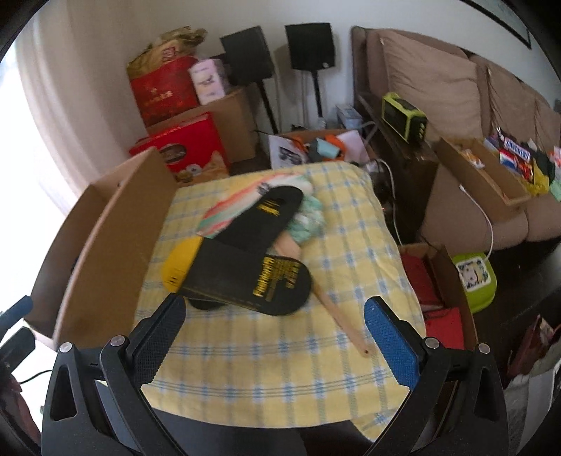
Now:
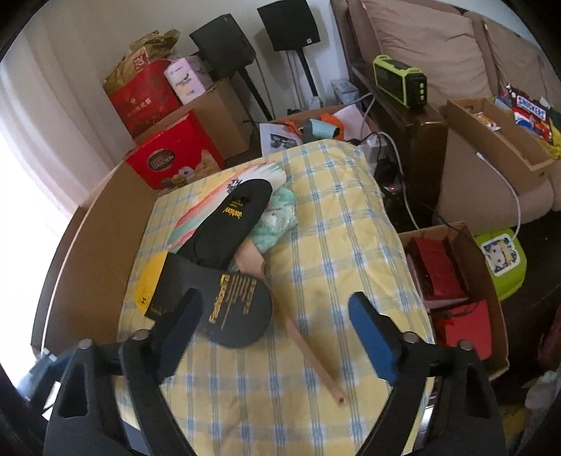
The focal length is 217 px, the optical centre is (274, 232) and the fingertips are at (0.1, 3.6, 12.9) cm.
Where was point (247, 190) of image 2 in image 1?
[280, 193]
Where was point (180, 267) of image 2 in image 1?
[218, 250]
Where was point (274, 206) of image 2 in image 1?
[305, 209]
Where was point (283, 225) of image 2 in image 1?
[314, 224]
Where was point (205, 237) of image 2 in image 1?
[243, 228]
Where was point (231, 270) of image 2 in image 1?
[271, 255]
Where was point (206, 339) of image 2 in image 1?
[247, 312]
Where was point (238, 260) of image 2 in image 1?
[277, 247]
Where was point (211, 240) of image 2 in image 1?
[249, 230]
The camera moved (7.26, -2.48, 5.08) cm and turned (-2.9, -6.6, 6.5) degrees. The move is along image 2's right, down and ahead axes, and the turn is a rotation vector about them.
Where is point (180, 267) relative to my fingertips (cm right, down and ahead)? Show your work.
In image 1: (218, 250)
Lens distortion: too large to triangulate
Depth ≈ 23.6 cm
Right of the camera ≈ -11.1 cm
Down from the camera ≈ 4.0 cm
From the fingertips = (right, down, depth) − fingertips = (-11.1, 4.0, 23.6) − (0.1, 3.6, 12.9) = (-11.2, 0.4, 10.7) cm
Between the fingers? no
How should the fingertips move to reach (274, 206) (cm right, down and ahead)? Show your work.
In image 1: (305, 209)
Lens distortion: small
Corrected for the turn = (305, 209) rotated by (2.9, 6.6, -6.5) degrees = (328, 192)
Disparity in x = 328 − 274 = 54 px
Pixels from centre = 328 − 274 = 54 px
Depth = (focal length × move right − pixels from centre × move ahead) ÷ disparity = (217 × 7.26 − 54 × 5.08) ÷ 54 = (1575.42 − 274.32) ÷ 54 = 1301.1 ÷ 54 = 24.1 cm
Right of the camera = (x − centre x) × depth ÷ focal length = (274 − 274) × 24.1 ÷ 217 = 0.0 cm
Down from the camera = (y − centre y) × depth ÷ focal length = (206 − 232) × 24.1 ÷ 217 = -2.9 cm
From the fingertips = (right, down, depth) − fingertips = (0.0, -2.9, 24.1) − (0.1, 3.6, 12.9) = (-0.1, -6.5, 11.2) cm
Between the fingers? no
